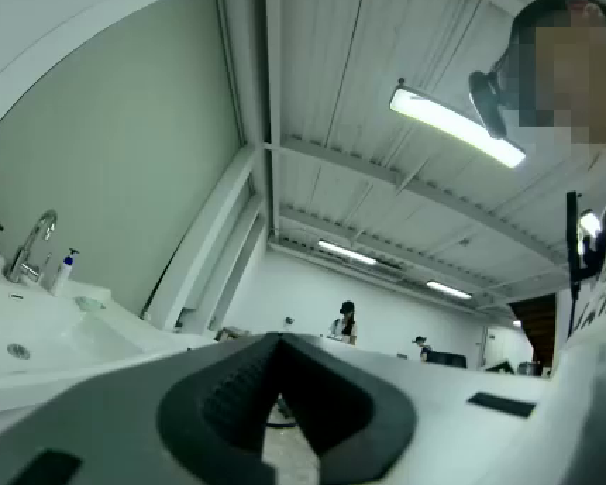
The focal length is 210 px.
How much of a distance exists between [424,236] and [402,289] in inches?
60.70

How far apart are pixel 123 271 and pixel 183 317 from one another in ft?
4.692

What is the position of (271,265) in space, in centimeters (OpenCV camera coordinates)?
(-61.3, 45.7, 411.2)

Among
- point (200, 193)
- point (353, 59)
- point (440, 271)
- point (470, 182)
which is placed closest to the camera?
point (353, 59)

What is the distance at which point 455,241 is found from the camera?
2.804m

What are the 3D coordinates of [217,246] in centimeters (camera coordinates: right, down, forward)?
(-99.9, 4.8, 238.8)

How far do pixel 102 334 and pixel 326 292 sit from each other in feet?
12.489

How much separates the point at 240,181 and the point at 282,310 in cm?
265.6

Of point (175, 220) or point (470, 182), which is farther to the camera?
point (470, 182)

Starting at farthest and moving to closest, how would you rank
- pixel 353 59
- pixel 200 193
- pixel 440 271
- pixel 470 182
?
1. pixel 440 271
2. pixel 470 182
3. pixel 200 193
4. pixel 353 59

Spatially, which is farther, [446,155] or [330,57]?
[446,155]

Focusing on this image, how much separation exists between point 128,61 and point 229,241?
222.5 cm

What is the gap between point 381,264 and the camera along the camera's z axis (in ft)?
13.076

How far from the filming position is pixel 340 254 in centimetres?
405.3

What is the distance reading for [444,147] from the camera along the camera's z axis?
5.582ft

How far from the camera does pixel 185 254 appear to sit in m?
1.626

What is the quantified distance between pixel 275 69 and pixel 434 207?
91.31 inches

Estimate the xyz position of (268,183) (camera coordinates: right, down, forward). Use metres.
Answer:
(-0.471, -0.811, 2.852)

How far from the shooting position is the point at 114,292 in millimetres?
1033

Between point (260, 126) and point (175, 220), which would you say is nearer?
point (175, 220)

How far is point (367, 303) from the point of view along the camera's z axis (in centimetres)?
414.2

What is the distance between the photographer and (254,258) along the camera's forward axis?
11.760ft

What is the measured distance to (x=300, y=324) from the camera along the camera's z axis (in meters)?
3.818
